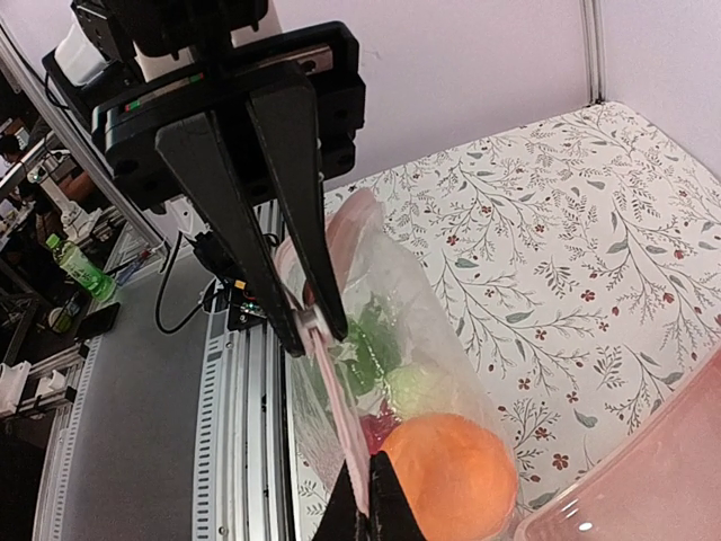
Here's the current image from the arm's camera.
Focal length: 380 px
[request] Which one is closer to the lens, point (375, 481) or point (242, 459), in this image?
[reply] point (375, 481)
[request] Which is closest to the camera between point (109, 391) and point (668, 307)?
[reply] point (668, 307)
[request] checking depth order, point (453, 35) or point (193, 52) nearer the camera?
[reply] point (193, 52)
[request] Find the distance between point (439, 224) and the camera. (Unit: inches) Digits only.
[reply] 22.4
